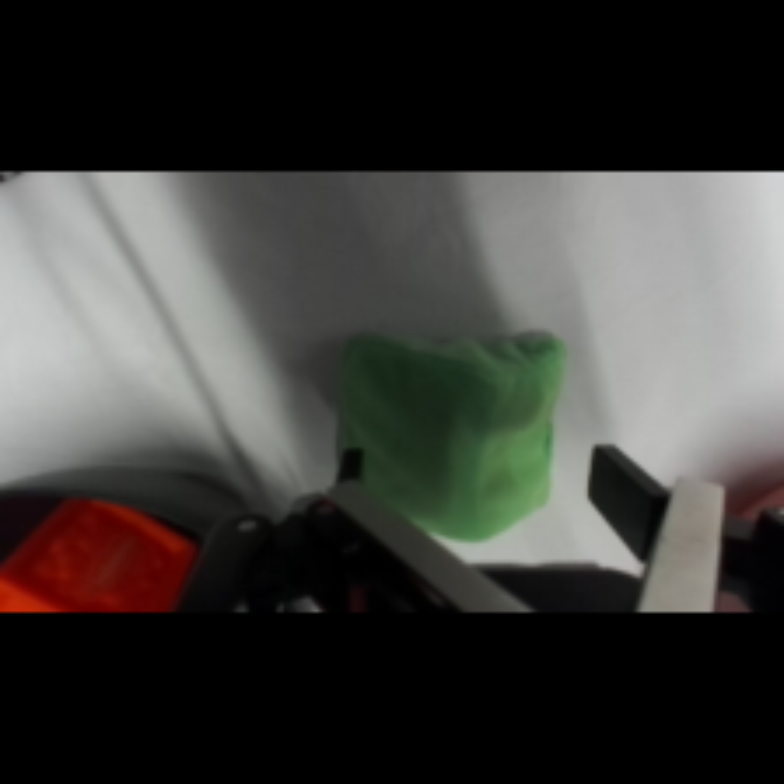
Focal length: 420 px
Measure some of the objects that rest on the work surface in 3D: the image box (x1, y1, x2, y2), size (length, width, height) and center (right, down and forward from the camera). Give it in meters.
green bean bag: [340, 332, 567, 542], [0.090, 0.074, 0.045], [0.026, 0.016, 0.172] m

